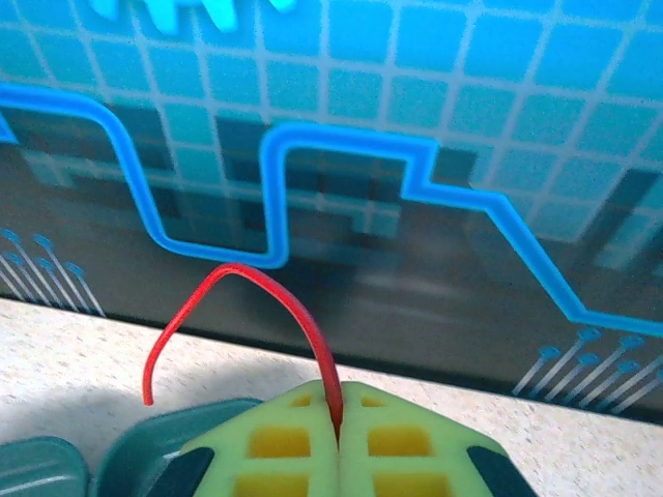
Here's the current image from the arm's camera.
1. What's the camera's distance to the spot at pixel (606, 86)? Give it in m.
0.212 metres
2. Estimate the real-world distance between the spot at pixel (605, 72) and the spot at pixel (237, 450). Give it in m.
0.247 metres
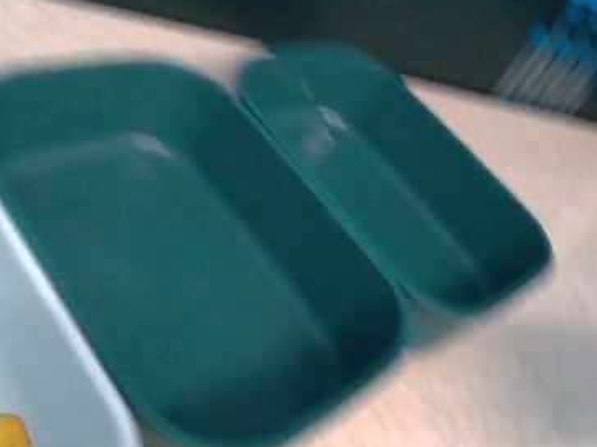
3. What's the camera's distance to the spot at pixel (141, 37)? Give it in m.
0.531 metres
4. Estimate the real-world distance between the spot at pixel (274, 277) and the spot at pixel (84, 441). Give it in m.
0.167 metres
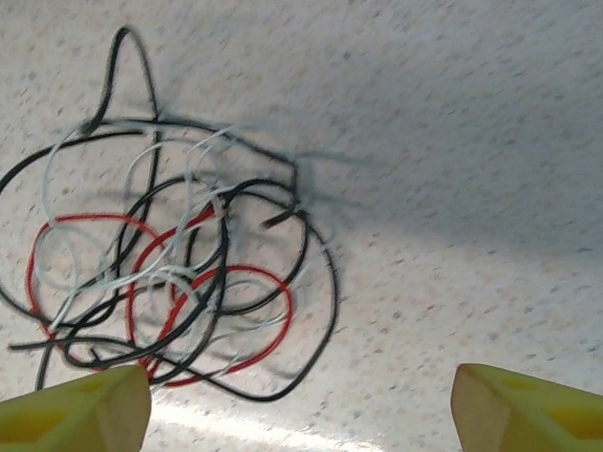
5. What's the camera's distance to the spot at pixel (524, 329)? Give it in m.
0.213 metres
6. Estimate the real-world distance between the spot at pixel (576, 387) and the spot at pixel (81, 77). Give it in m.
0.323 metres
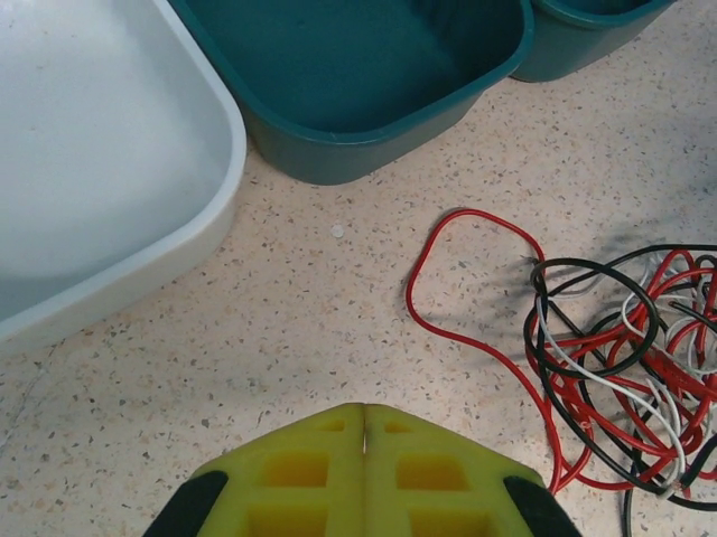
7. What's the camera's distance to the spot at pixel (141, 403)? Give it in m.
0.199 metres
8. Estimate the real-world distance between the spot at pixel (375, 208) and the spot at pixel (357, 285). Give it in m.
0.047 metres
